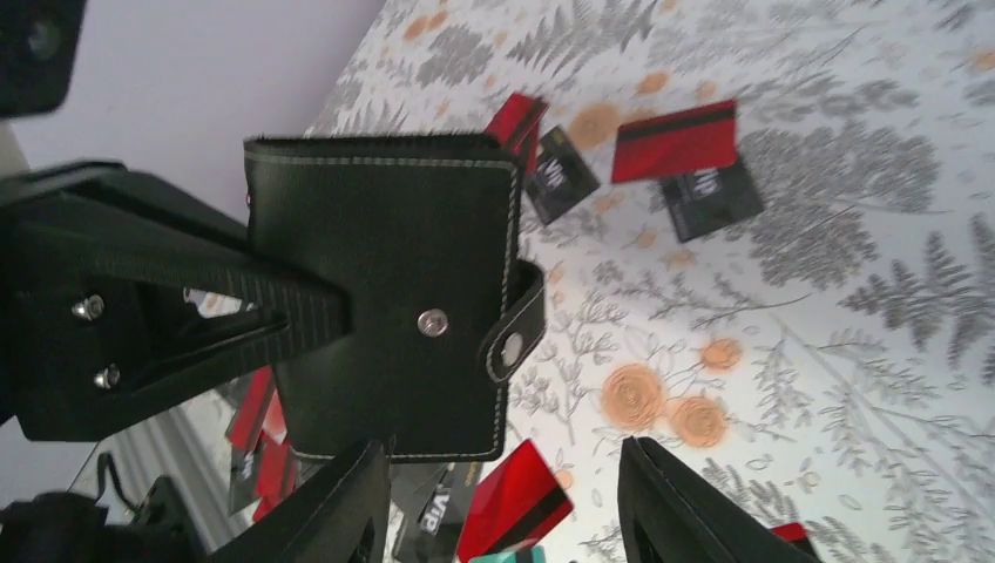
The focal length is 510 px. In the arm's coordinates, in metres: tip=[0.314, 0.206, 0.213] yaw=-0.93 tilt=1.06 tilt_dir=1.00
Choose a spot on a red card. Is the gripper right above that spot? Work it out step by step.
Red card: at (675, 143)
Going straight down, the gripper lands at: (738, 527)
Gap right in the picture ≈ 0.009 m, after correcting for the viewing angle (in raw pixels, the point is left of the landing spot)
Gap up in the picture ≈ 0.243 m
Picture right, in the arm's axes = (cos(yaw), sin(yaw)) = (cos(-0.93), sin(-0.93)) = (0.598, -0.802)
Picture up, in the arm's axes = (-sin(yaw), cos(yaw)) = (0.802, 0.598)
Move = gap right · picture right + gap up · picture up = 0.009 · (0.598, -0.802) + 0.243 · (0.802, 0.598) = (0.200, 0.138) m
Target = tip + move = (0.314, 0.206) + (0.200, 0.138) = (0.514, 0.344) m
Distance to move = √(0.200² + 0.138²) = 0.243 m
Lined up (within 0.02 m)? 0.243 ≥ 0.02, so no
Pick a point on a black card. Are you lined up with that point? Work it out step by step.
Black card: at (710, 196)
Going straight down, the gripper lands at: (738, 527)
Gap right in the picture ≈ 0.023 m, after correcting for the viewing angle (in raw pixels, the point is left of the landing spot)
Gap up in the picture ≈ 0.191 m
Picture right, in the arm's axes = (cos(yaw), sin(yaw)) = (cos(-0.93), sin(-0.93)) = (0.598, -0.802)
Picture up, in the arm's axes = (-sin(yaw), cos(yaw)) = (0.802, 0.598)
Move = gap right · picture right + gap up · picture up = 0.023 · (0.598, -0.802) + 0.191 · (0.802, 0.598) = (0.167, 0.096) m
Target = tip + move = (0.314, 0.206) + (0.167, 0.096) = (0.481, 0.302) m
Distance to move = √(0.167² + 0.096²) = 0.193 m
Lined up (within 0.02 m)? 0.193 ≥ 0.02, so no
